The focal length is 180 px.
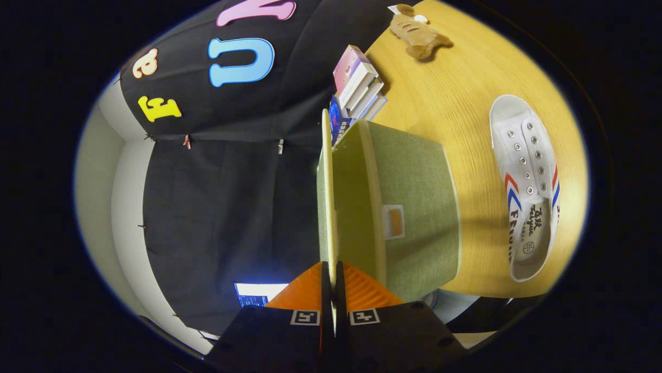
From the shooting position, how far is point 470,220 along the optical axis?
221 millimetres

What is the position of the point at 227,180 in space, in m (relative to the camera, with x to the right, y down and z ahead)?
(-0.655, -0.047, 0.983)

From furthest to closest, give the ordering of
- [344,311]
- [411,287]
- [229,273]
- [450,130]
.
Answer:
[229,273], [450,130], [411,287], [344,311]

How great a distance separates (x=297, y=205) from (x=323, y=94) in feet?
2.479

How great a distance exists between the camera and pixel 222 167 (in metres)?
0.987

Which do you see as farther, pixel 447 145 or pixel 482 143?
pixel 447 145

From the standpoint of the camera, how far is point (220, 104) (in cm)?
73.8

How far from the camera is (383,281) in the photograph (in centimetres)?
15.5

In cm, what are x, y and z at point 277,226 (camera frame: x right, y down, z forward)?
(-32.6, 27.9, 101.2)

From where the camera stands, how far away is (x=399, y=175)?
199 millimetres

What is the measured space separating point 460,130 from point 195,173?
1.312 meters

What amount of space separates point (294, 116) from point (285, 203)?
2.031 ft

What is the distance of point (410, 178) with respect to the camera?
0.205 meters

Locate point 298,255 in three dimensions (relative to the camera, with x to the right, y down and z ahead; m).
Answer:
(-0.202, 0.480, 1.000)

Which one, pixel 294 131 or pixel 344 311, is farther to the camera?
pixel 294 131

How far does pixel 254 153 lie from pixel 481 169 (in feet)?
3.800

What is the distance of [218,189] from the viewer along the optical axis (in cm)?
95.3

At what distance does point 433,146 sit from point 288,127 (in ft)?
3.263

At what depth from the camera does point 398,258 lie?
16.9cm

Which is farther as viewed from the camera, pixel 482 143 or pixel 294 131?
pixel 294 131

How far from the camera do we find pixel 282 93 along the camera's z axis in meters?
0.773

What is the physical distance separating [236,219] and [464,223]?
108.7cm

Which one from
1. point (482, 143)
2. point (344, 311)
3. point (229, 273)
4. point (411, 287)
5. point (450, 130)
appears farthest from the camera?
point (229, 273)
